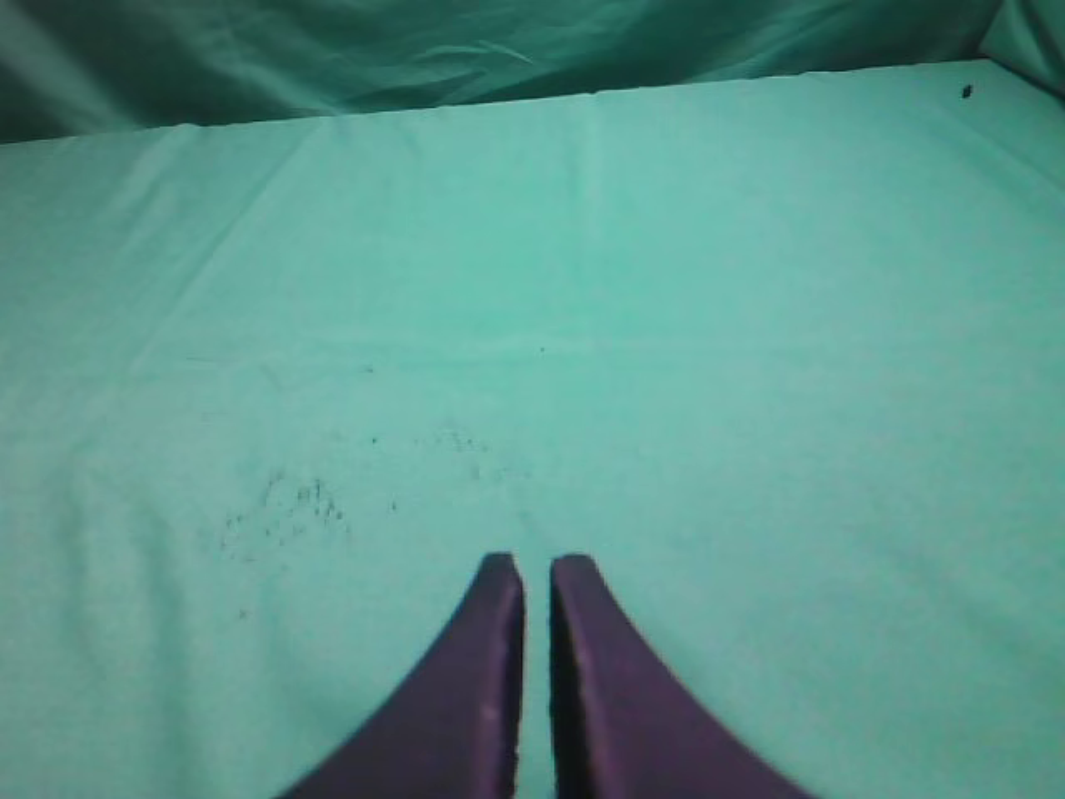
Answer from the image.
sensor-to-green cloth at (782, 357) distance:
35.9cm
